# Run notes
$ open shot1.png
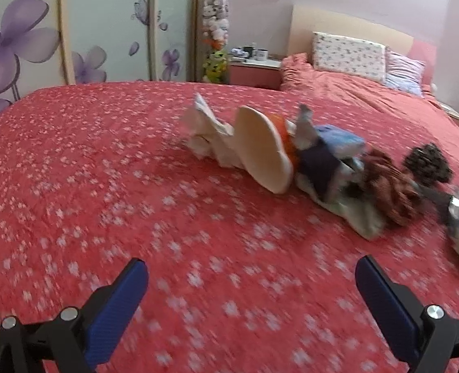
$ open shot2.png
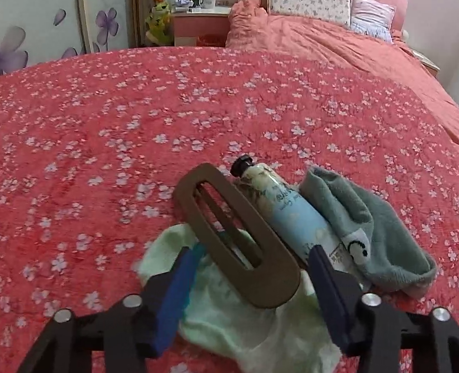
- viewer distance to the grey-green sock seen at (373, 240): 0.128 m
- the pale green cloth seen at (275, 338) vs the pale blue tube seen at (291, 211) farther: the pale blue tube
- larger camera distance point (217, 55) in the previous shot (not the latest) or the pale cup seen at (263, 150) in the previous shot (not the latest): point (217, 55) in the previous shot (not the latest)
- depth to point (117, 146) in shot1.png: 0.321 m
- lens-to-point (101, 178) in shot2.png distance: 0.169 m
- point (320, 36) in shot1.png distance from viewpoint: 1.667 m
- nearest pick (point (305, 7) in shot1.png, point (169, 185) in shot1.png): point (169, 185) in shot1.png
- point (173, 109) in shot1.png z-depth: 0.416 m
